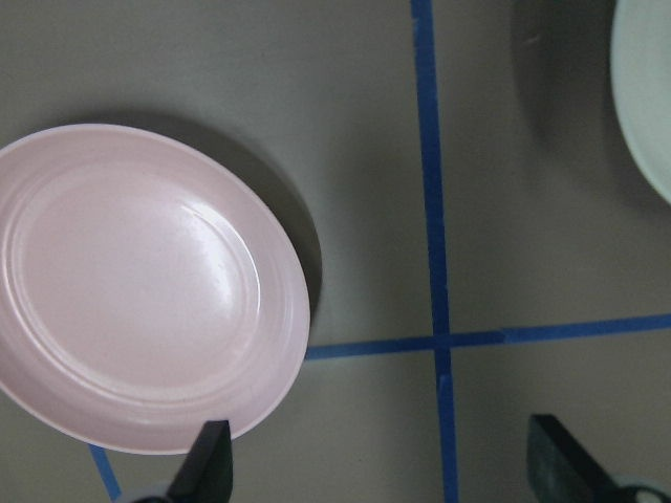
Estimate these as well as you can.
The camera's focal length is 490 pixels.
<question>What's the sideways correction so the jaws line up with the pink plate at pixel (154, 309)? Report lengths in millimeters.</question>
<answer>Left 124 millimetres.</answer>
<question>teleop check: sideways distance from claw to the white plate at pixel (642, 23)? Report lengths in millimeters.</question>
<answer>Right 122 millimetres.</answer>
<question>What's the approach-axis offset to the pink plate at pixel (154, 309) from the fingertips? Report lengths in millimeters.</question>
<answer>133 millimetres.</answer>
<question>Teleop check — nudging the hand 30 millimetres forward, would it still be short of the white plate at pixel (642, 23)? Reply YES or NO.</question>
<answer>YES.</answer>
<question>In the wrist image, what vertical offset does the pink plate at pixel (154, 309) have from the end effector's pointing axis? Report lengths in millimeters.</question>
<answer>Up 9 millimetres.</answer>
